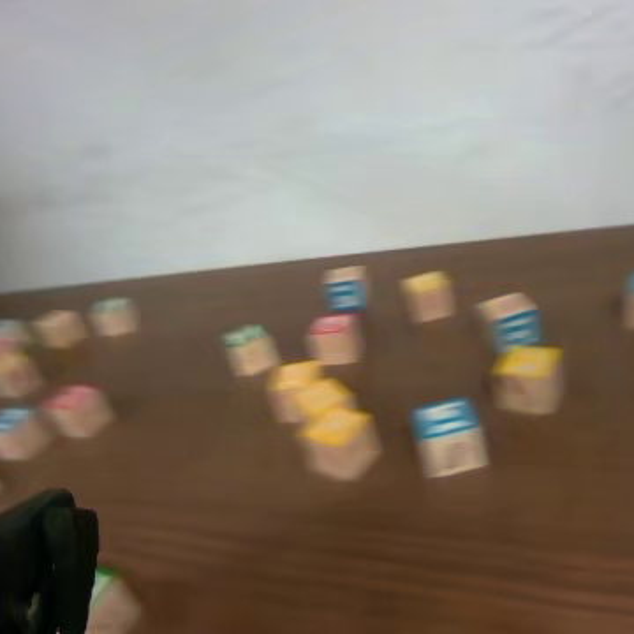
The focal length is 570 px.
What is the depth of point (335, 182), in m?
0.633
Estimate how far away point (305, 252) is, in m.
0.690
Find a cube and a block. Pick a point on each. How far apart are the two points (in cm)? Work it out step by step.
Cube: pixel (529, 377), depth ≈ 35.1 cm
Block: pixel (446, 423), depth ≈ 32.8 cm
Difference in the image plane ≈ 5.9 cm
Depth difference = 35.1 - 32.8 = 2.3 cm
Distance = √(difference in the image plane² + depth difference²) = √(5.9² + 2.3²) = 6.3 cm
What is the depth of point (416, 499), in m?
0.324
